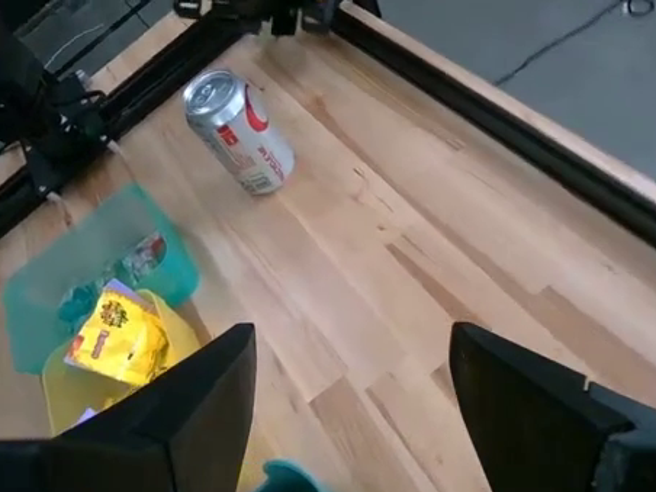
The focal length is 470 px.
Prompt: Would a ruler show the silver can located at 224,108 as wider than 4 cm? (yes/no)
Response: Yes

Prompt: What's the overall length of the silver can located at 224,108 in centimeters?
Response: Around 12.8 cm

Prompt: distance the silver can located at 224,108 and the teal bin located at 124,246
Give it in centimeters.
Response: Around 21.3 cm

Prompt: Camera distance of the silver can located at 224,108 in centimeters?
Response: Around 40.5 cm

